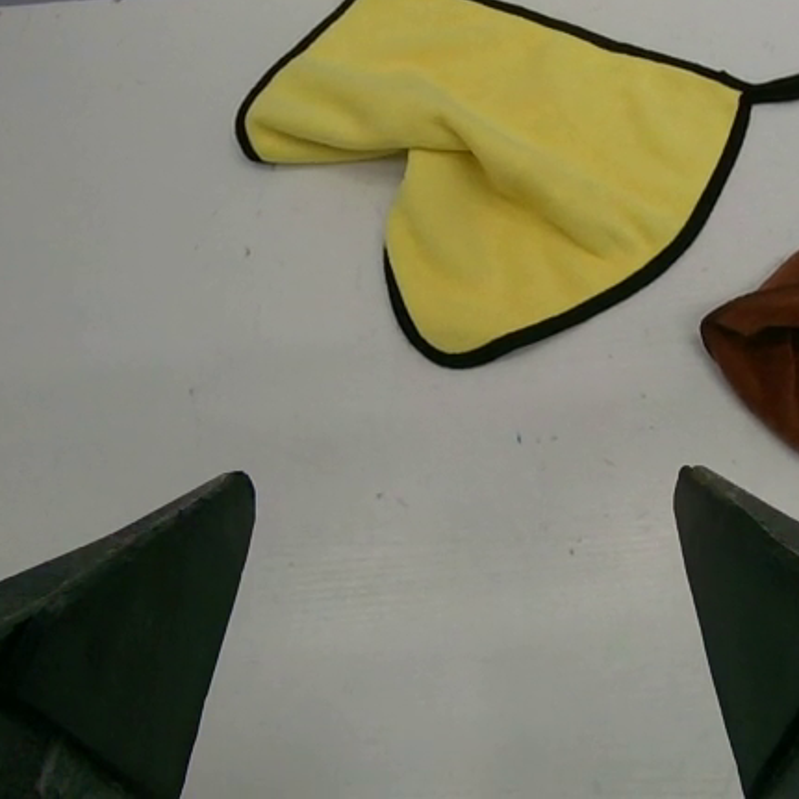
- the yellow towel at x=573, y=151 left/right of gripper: right
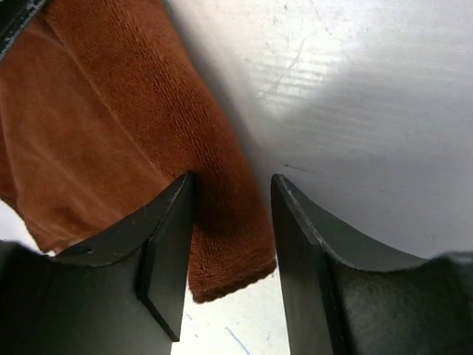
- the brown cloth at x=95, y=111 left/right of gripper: left
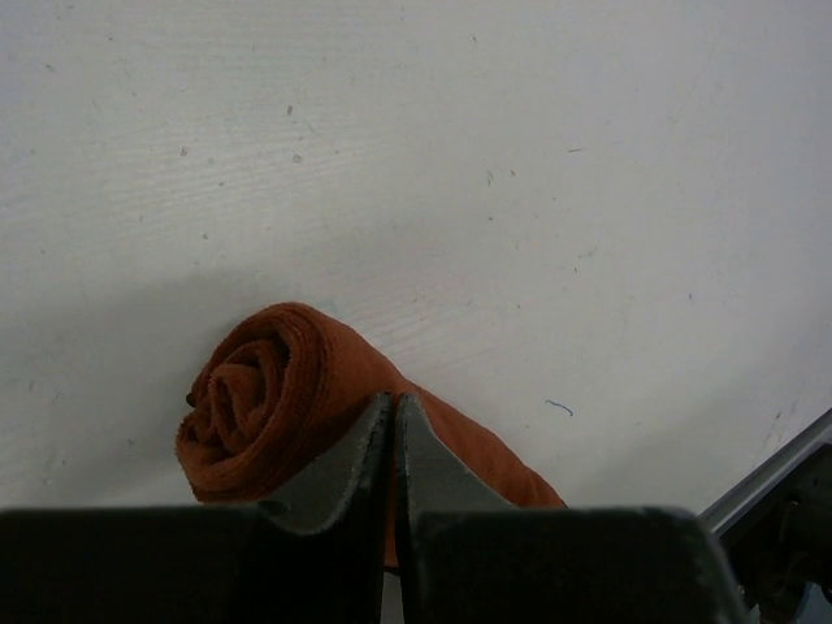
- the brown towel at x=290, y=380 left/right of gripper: left
